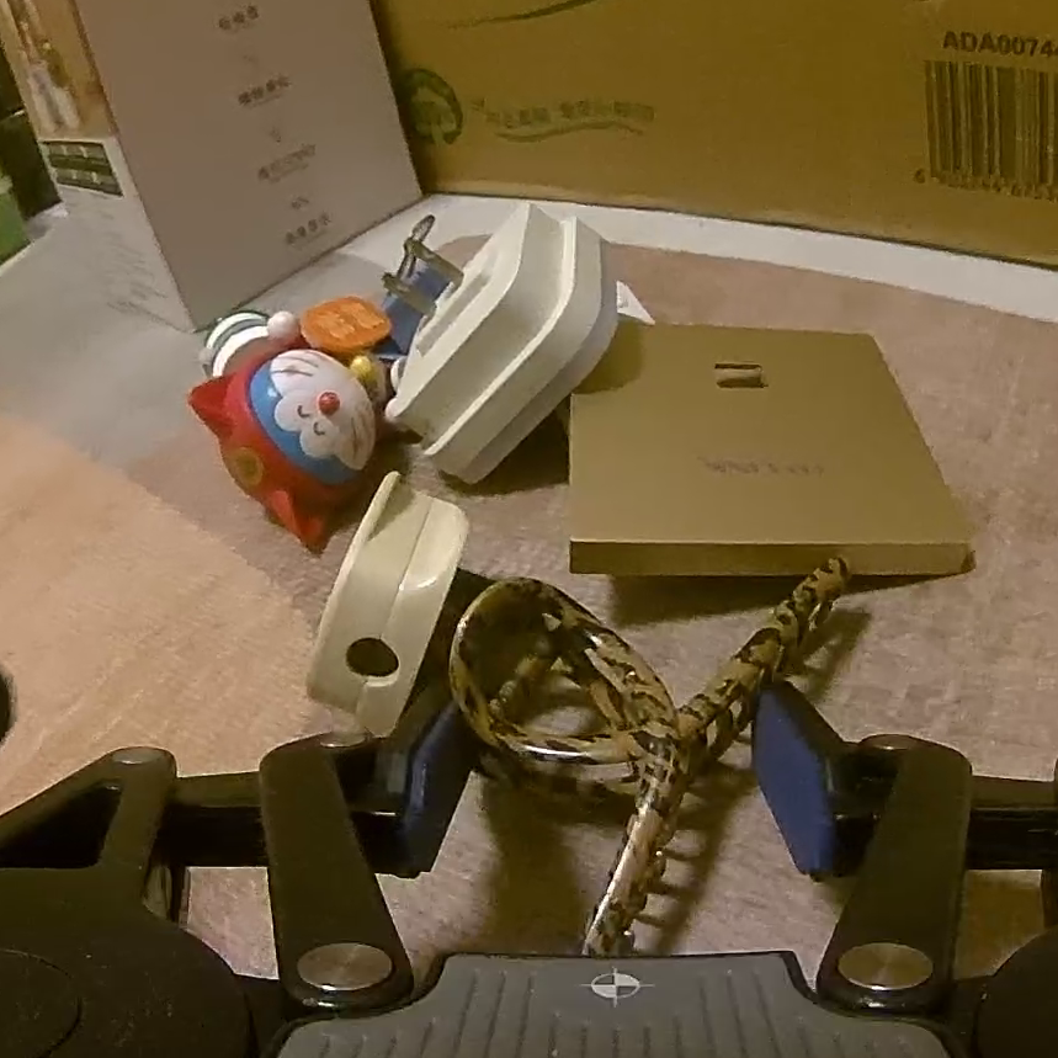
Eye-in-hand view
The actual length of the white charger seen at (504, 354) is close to 7 centimetres.
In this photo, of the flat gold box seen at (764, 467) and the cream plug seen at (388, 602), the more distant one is the flat gold box.
